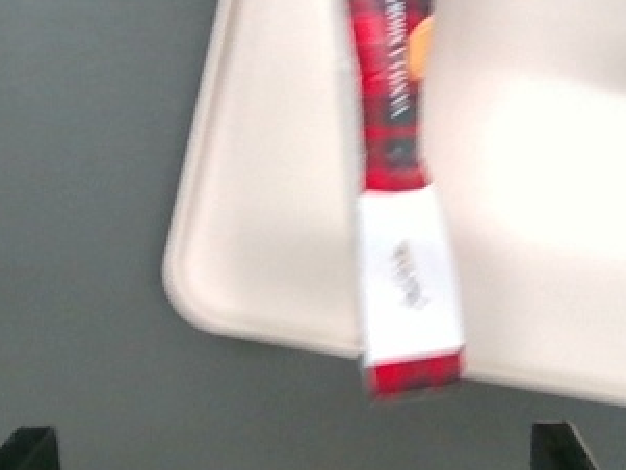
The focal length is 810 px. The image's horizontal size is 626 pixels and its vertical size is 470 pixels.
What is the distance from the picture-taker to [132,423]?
0.447 meters

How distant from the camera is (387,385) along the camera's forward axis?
34.6 centimetres

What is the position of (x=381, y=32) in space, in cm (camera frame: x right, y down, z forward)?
(2.7, -7.9, 30.8)

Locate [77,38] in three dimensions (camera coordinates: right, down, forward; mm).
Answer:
(-117, -98, 400)

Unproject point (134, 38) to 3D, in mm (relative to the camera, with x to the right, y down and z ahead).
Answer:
(-90, -99, 403)

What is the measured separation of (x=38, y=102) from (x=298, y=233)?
0.484 feet

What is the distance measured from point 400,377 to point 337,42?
0.174 meters

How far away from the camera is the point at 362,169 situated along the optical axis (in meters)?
0.325

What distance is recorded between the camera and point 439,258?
13.20 inches

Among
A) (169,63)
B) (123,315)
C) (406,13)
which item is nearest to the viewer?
(406,13)

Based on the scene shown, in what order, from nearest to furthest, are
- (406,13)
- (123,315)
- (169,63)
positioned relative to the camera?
(406,13) → (169,63) → (123,315)

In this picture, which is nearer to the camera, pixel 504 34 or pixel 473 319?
pixel 504 34

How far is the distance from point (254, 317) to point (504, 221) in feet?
0.475

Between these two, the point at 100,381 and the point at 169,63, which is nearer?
the point at 169,63

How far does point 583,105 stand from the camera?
1.403 feet

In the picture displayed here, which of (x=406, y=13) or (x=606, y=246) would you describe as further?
(x=606, y=246)

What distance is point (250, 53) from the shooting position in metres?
0.408

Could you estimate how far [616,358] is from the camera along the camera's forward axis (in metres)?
0.462

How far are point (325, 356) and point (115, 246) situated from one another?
0.127 meters

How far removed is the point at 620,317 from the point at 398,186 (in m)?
0.205

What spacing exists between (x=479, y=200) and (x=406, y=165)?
0.127m

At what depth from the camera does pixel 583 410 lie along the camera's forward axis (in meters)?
0.468

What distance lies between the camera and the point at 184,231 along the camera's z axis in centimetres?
42.4
